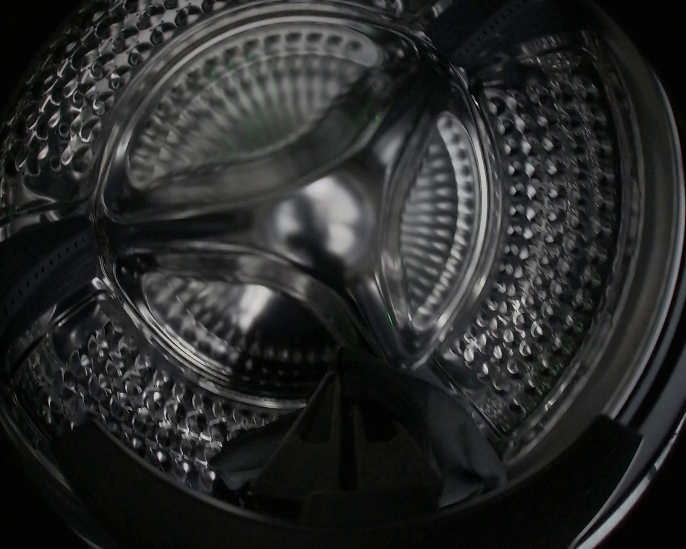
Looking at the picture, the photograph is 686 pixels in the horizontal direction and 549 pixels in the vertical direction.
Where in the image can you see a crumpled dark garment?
[446,433]

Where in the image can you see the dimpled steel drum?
[565, 214]

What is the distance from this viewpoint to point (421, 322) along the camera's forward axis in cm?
25.5

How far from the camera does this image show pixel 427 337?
0.838 ft
